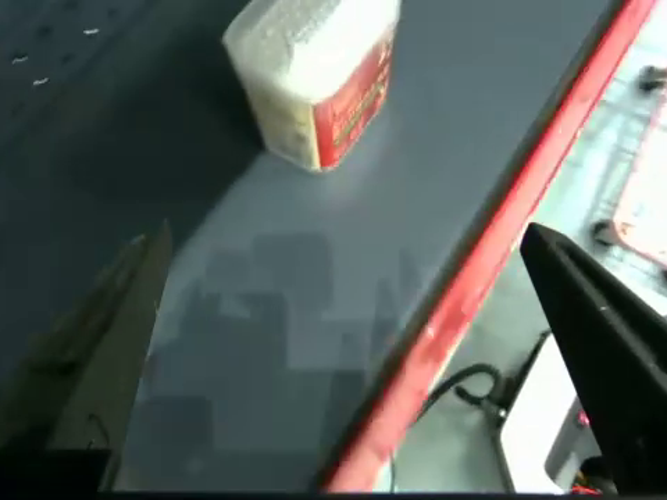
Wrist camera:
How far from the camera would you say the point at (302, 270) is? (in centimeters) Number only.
26.2

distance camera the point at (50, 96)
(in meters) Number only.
0.315

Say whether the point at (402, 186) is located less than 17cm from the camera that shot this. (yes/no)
No.

